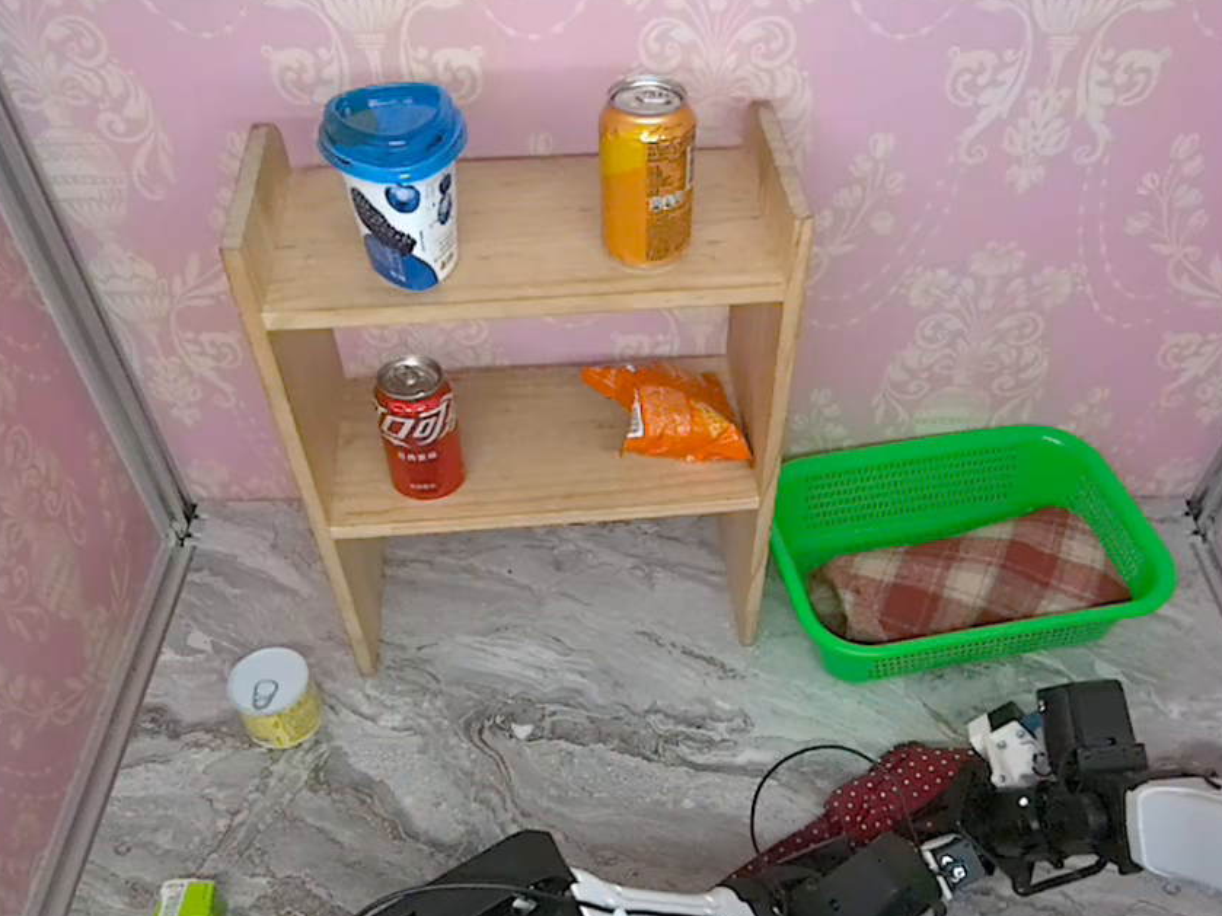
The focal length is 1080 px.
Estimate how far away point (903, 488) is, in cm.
117.6
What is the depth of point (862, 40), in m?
0.864
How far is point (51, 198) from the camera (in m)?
0.970
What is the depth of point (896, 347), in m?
1.102
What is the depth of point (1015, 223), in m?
0.985
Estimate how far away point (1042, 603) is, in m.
1.043
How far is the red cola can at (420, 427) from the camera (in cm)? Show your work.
Actual size ~ 12.1 cm
Edges: (407, 356), (432, 498)
Apparent size = sqrt((432 - 407)**2 + (498 - 356)**2) = 144 px
Depth = focal length * actual size / apparent size = 1080 * 12.1 / 144 = 90.8 cm
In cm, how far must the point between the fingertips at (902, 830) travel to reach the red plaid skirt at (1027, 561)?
31.3
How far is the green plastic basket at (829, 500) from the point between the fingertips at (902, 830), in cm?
38.5
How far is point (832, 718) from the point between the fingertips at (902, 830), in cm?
14.2
